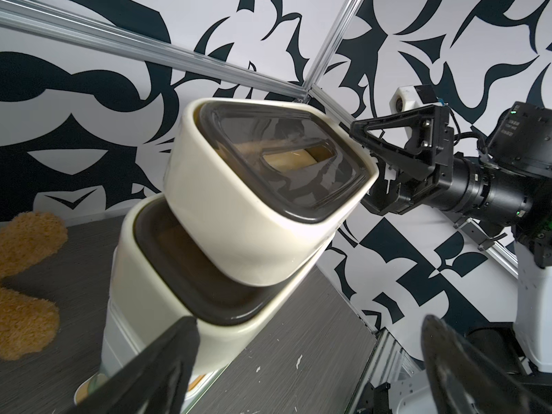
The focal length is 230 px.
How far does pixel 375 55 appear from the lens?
0.667 meters

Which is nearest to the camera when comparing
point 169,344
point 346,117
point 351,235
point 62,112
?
point 169,344

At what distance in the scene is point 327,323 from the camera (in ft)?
2.373

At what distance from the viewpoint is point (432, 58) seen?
22.47 inches

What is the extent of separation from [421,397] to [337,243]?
0.504 meters

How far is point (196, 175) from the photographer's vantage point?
0.138 meters

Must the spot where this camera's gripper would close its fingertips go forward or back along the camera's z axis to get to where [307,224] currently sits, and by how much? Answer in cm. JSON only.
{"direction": "forward", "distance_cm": 2.9}

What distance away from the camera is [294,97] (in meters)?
0.794

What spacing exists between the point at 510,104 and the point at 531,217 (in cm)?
46.9

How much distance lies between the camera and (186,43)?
0.499 meters

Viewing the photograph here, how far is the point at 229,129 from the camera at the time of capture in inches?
5.98

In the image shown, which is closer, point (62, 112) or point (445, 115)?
point (445, 115)

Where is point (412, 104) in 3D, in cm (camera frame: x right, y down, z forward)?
(16.3, -11.5, 25.4)

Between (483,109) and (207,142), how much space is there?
711 mm

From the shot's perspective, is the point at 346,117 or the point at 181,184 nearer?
the point at 181,184

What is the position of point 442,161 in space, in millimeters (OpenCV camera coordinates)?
(146, -37, 185)

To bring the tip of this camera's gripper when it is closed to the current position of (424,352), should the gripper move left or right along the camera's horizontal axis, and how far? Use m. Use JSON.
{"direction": "right", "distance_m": 0.047}

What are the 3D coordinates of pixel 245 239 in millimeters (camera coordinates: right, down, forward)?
(-15, 16, 129)

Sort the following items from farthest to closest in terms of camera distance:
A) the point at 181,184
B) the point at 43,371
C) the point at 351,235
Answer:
the point at 351,235, the point at 43,371, the point at 181,184

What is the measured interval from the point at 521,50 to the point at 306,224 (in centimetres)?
72.5

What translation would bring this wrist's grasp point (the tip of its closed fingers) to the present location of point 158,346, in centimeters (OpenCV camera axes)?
(-5.1, -0.4, -1.2)

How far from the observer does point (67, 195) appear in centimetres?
58.4

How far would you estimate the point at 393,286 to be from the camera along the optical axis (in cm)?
76.1

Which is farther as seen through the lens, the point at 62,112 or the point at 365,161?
the point at 62,112

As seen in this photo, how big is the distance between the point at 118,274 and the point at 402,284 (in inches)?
31.58

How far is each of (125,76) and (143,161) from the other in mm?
213

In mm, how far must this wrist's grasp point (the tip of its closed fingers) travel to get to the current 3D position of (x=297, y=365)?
604
